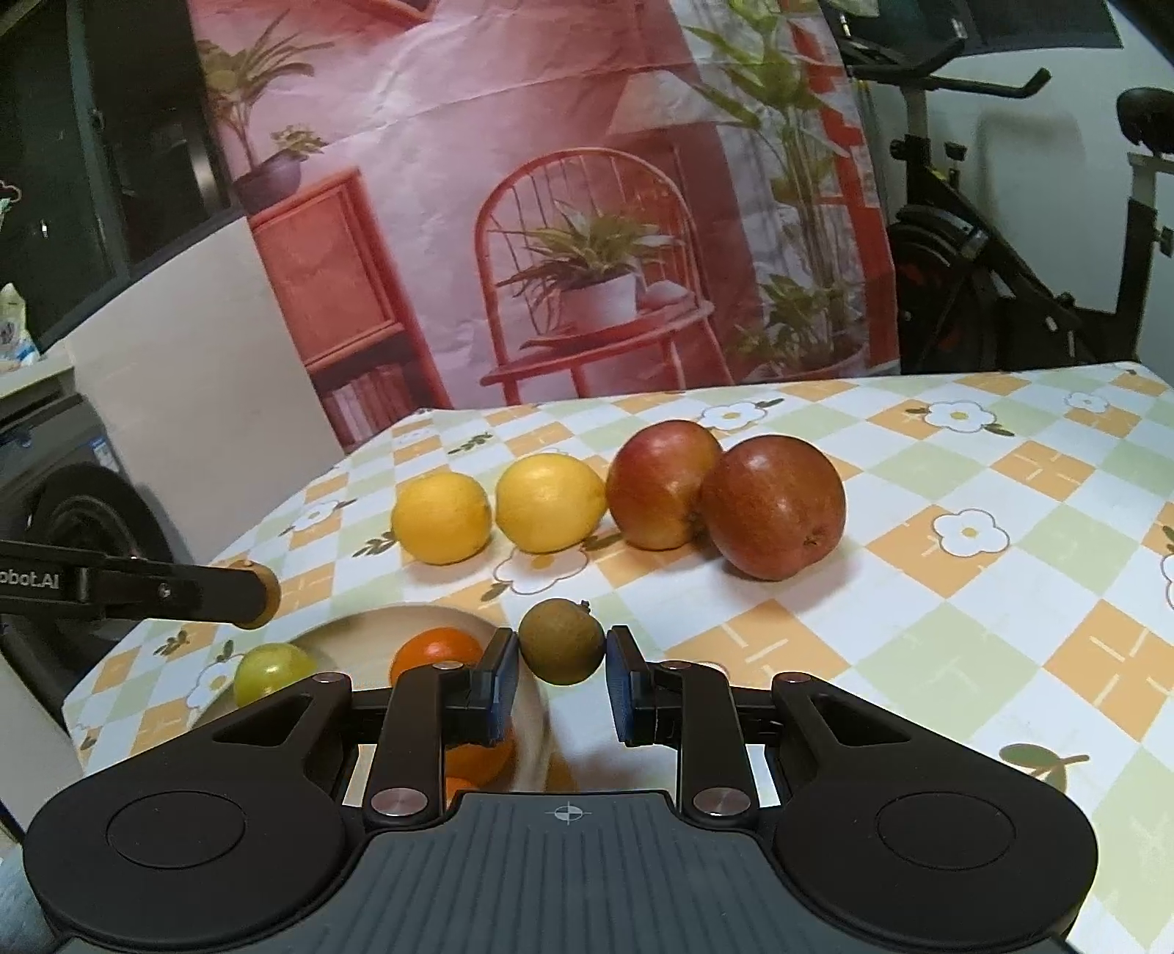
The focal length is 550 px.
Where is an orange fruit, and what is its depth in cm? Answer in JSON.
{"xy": [438, 643], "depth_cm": 21.4}
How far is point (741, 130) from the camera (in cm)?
82.4
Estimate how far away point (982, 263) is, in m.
0.819
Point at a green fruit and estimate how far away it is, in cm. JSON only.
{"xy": [560, 637], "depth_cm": 13.6}
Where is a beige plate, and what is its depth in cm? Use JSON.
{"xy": [360, 643], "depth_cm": 26.3}
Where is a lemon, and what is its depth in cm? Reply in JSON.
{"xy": [552, 501], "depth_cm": 29.1}
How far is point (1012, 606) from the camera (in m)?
0.165
